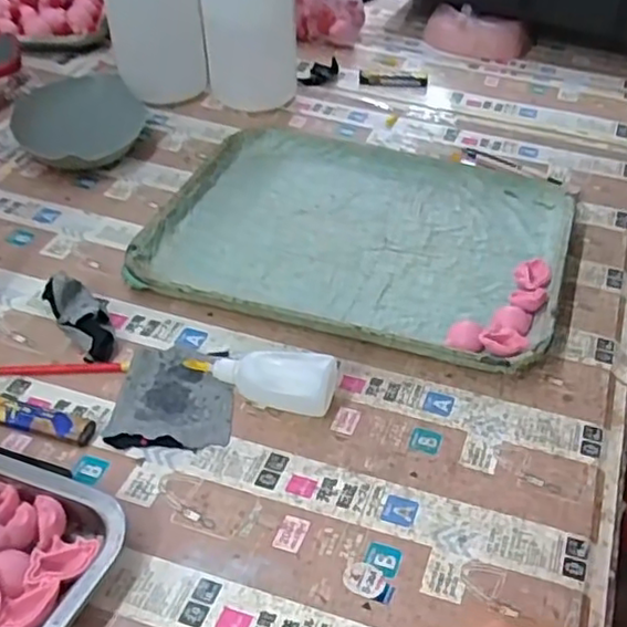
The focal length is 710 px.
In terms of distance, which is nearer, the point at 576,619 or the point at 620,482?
the point at 576,619

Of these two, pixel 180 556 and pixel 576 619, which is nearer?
pixel 576 619

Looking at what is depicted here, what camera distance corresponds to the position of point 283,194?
68.3 cm

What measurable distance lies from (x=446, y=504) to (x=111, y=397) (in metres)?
0.239

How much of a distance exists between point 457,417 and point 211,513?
0.177 metres

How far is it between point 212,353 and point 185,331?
0.113ft

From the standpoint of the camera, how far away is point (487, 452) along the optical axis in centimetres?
45.1

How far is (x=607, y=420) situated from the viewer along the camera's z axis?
475 mm

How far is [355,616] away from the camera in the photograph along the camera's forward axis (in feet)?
1.198

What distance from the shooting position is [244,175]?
714mm

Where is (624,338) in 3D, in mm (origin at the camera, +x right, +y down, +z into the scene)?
(245, 21, 539)

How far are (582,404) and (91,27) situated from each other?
75.8 centimetres

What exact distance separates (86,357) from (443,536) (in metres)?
0.280

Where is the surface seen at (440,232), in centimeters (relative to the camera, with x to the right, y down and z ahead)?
(11.5, -6.9, 63.6)

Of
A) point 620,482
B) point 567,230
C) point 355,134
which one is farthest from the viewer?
point 355,134

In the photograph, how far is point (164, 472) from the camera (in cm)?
44.4

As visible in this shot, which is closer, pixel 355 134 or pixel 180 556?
pixel 180 556

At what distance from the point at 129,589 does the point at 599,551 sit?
271mm

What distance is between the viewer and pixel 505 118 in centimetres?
80.2

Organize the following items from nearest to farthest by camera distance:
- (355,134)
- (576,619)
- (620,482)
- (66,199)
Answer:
(576,619) → (620,482) → (66,199) → (355,134)

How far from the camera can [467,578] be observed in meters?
0.380

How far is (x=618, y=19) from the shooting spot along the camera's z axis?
0.869 meters

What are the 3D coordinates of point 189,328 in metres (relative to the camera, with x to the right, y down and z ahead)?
(-0.092, 0.015, 0.550)
